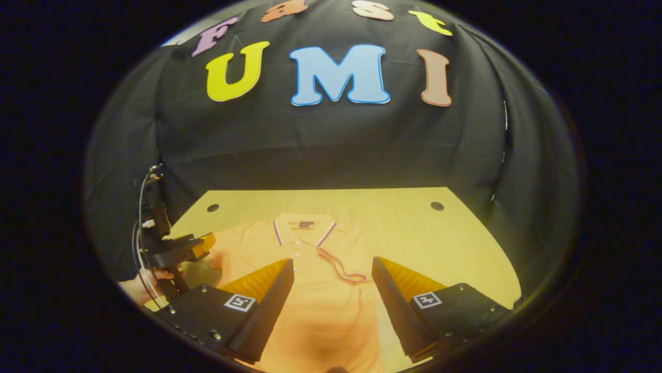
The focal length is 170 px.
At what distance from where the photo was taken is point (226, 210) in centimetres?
51.8

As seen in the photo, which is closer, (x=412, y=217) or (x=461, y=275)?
(x=461, y=275)

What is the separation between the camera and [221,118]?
0.495 meters

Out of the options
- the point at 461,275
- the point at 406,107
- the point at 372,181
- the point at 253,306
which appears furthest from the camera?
the point at 372,181

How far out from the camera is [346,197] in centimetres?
58.2

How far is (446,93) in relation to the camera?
0.382 meters

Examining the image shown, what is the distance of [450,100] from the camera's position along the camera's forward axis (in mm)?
400

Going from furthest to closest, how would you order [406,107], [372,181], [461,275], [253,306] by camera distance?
[372,181] > [406,107] > [461,275] > [253,306]

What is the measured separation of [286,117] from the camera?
0.515m

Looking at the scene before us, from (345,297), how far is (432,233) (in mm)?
308

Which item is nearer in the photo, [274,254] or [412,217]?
[274,254]

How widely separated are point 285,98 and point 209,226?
554mm

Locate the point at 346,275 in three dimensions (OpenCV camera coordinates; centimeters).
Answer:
(3.1, 17.4, 30.2)

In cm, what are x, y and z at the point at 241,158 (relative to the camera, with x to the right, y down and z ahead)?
(-36.0, -18.2, 59.9)

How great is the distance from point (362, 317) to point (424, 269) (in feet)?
0.620

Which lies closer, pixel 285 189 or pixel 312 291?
pixel 312 291

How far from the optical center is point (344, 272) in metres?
0.309

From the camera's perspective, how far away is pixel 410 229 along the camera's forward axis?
0.429 metres

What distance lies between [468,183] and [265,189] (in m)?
0.891

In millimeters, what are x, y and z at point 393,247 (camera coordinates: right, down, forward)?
(156, 138, 382)

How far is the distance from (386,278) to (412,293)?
28 millimetres

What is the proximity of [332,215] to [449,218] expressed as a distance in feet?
1.272

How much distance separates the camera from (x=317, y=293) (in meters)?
0.283
